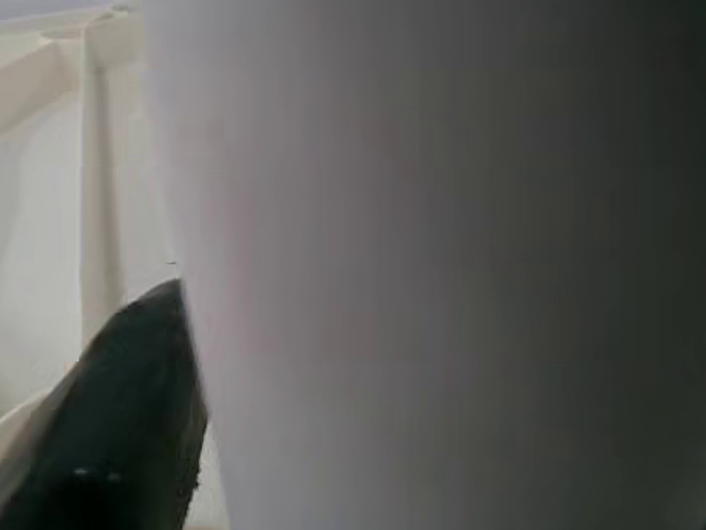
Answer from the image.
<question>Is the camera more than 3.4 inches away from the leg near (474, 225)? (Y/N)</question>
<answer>N</answer>
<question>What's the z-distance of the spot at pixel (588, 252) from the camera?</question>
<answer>about 2.2 inches</answer>
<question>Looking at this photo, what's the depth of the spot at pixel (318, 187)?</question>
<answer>about 2.4 inches</answer>
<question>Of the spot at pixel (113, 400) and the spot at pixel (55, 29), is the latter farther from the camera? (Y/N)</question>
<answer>Y</answer>
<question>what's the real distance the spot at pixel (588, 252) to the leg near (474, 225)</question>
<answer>about 0.4 inches</answer>
